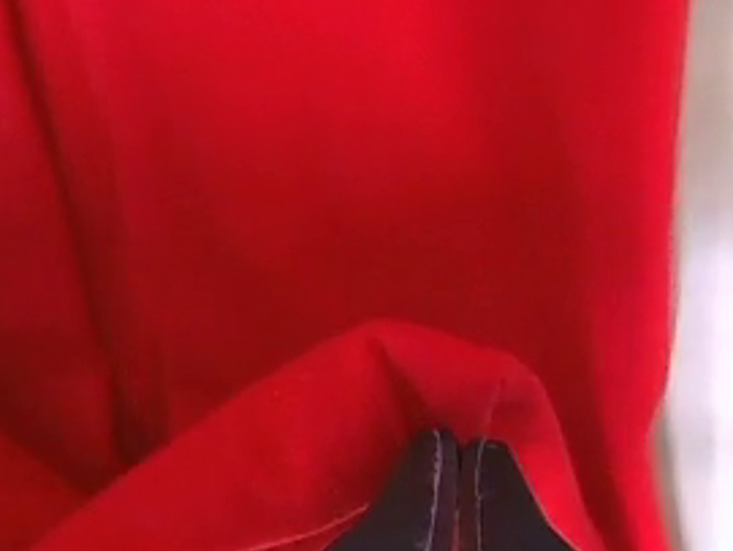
Relative to the camera, the spot at <147, 107> sits at a depth of 19.1 centimeters.
Going straight from the spot at <327, 316> to the spot at <620, 297> covers 5.3 centimeters.
The distance between the lens and the spot at <248, 118> is 18.5 centimeters.
The vector from the spot at <378, 519> to the spot at <147, 107> has a length of 10.6 centimeters.
Measured from the camera, the spot at <378, 519> is 10.8 centimeters away.
